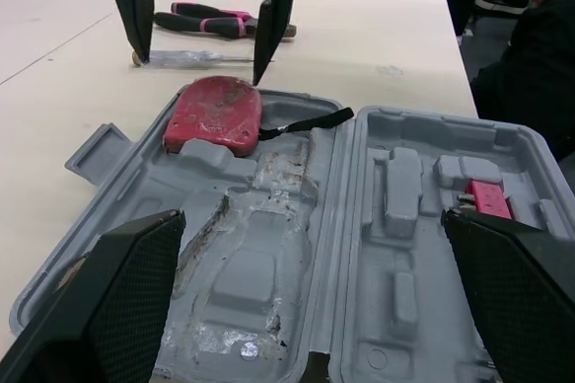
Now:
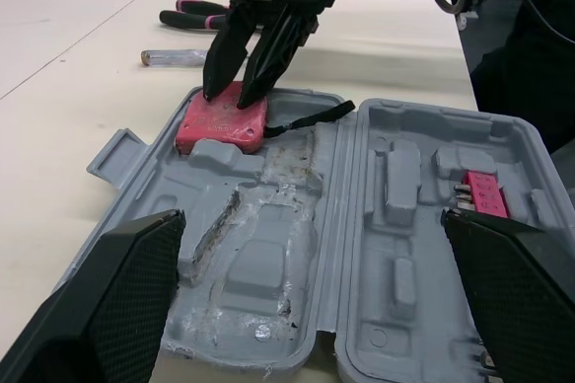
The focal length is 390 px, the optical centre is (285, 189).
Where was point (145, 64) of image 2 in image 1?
[136, 65]
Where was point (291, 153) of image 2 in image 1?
[285, 158]
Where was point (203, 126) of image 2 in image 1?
[194, 125]
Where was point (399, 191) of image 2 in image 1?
[400, 201]
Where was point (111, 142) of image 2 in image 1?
[94, 137]
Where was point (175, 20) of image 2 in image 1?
[169, 22]
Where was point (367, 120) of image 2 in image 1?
[365, 128]
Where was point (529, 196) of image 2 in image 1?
[537, 207]
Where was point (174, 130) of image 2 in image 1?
[162, 128]
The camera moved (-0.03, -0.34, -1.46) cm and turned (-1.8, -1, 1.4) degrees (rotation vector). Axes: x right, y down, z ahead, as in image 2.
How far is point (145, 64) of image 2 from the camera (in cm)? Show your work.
Same point in image 1: (136, 65)
Lens distortion: small
Without the rotation = (136, 65) rotated by (1.8, 1, -1.4) degrees = (139, 56)
Disparity in y = 56 - 64 = -8 px, too small to triangulate
Estimated depth ≈ 37.6 cm
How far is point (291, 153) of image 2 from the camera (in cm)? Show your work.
Same point in image 1: (285, 158)
Lens distortion: small
Without the rotation = (285, 158) rotated by (1.8, 1, -1.4) degrees = (291, 146)
Disparity in y = 146 - 153 = -7 px, too small to triangulate
Estimated depth ≈ 26.4 cm
